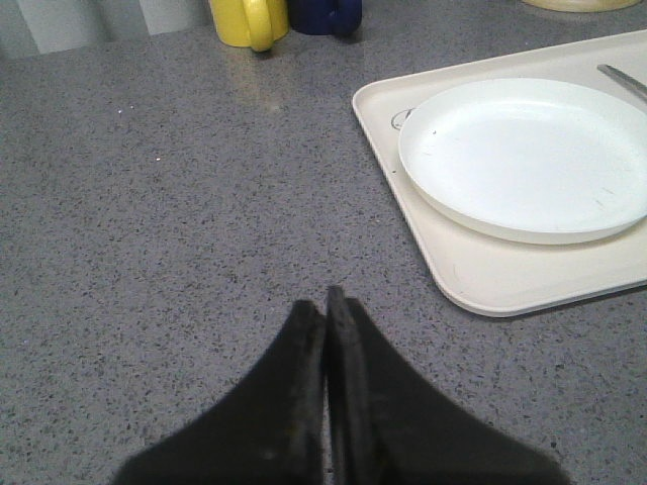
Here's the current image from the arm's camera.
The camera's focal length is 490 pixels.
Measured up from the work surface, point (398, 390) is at 0.164 meters.
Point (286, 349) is 0.157 meters above the work surface.
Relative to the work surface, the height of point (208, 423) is 0.172 meters.
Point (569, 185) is 0.000 meters above the work surface.
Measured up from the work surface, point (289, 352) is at 0.158 meters.
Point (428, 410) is 0.167 meters above the work surface.
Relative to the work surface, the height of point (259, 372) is 0.162 meters.
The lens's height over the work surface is 0.238 meters.
